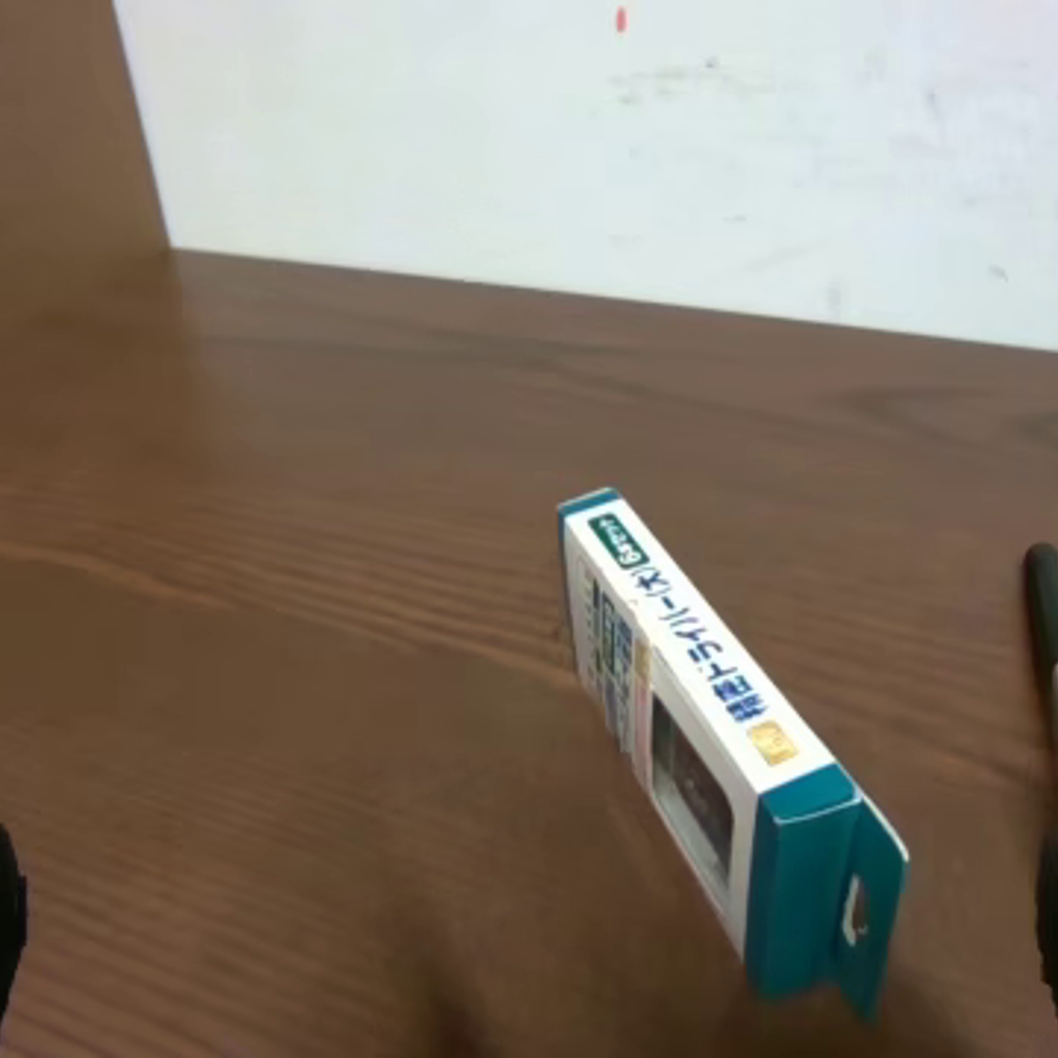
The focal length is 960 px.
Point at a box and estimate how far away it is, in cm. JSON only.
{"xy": [783, 836], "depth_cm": 20.6}
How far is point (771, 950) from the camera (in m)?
0.229
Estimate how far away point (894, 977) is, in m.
0.254
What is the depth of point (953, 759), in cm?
31.5
